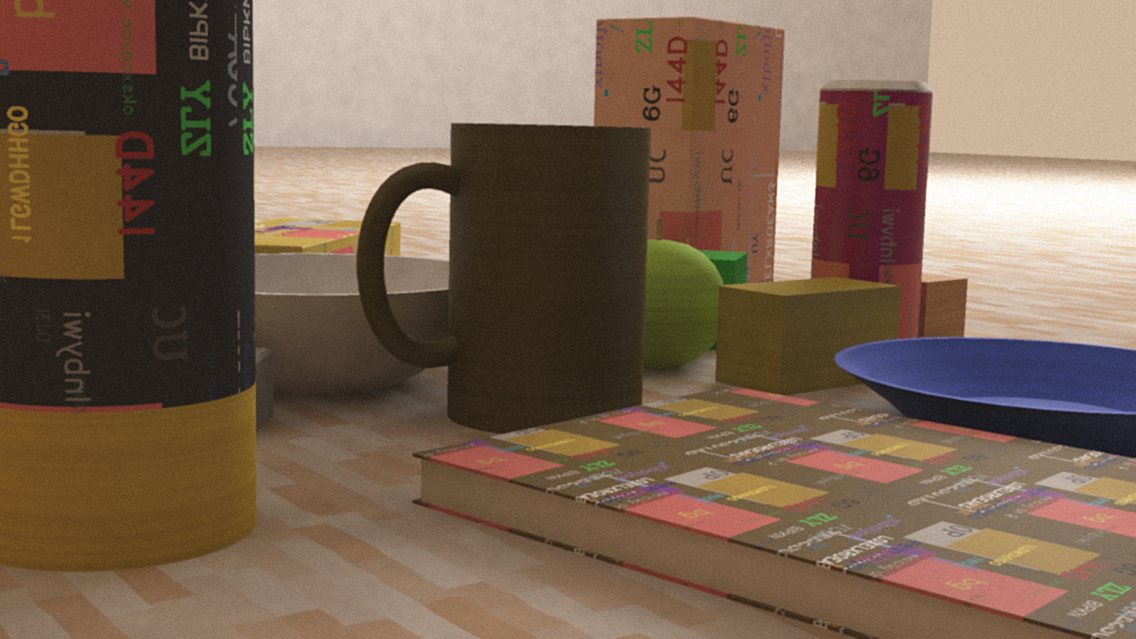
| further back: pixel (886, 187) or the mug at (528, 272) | Pixel (886, 187). |
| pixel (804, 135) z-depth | 5.633 m. |
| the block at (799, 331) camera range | 0.588 m. |
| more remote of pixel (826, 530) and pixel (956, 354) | Pixel (956, 354). |
